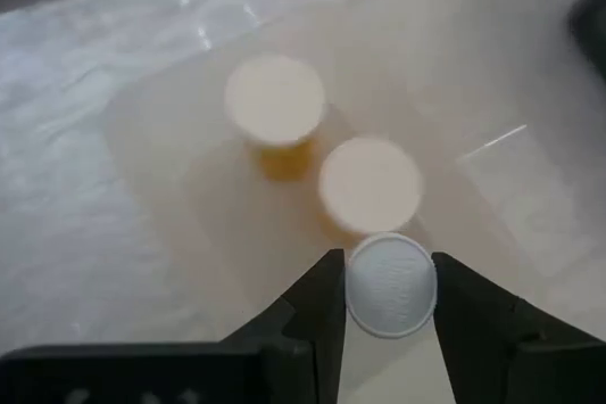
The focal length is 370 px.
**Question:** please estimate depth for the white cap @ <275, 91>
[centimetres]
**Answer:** 17.8 cm

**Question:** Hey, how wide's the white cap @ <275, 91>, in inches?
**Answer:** 1.8 in

